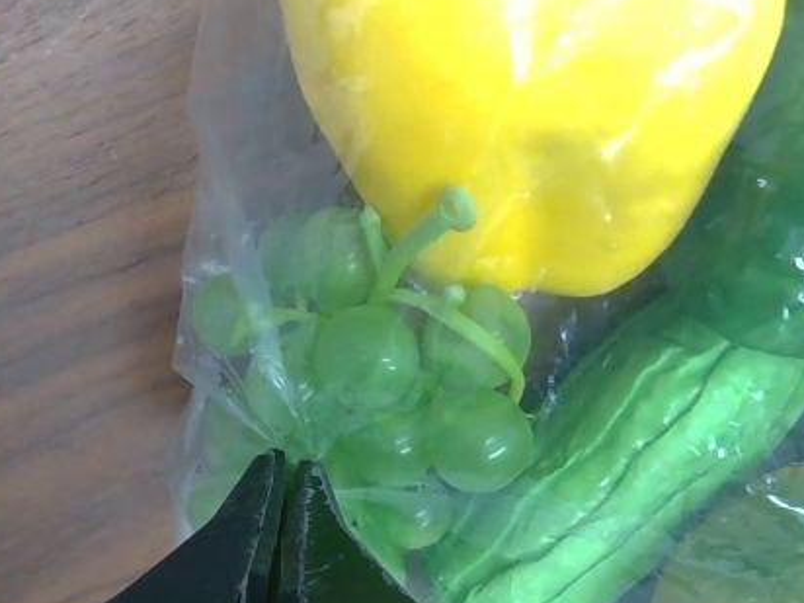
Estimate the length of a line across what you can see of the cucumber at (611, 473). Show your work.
Real size ≈ 4.0 cm
Endpoints: (549, 410), (671, 534)
Size in pixels = √((671 − 549)² + (534 − 410)²) = 174 px
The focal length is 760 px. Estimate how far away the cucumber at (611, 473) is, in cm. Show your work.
Distance = focal length × real size ÷ size in pixels = 760 × 4.0 ÷ 174 = 17.5 cm
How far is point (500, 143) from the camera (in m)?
0.117
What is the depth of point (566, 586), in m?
0.170
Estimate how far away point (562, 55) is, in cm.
11.0
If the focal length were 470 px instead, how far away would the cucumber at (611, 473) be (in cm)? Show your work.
Distance = focal length × real size ÷ size in pixels = 470 × 4.0 ÷ 174 = 10.8 cm
